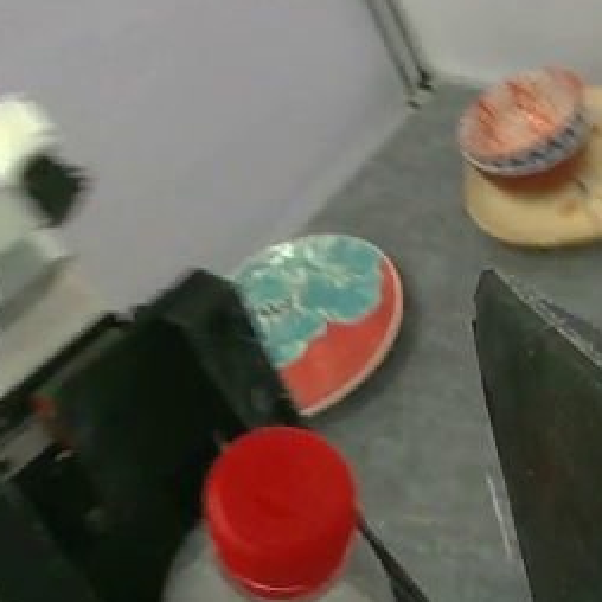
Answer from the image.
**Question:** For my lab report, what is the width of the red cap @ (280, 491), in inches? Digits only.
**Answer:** 1.2

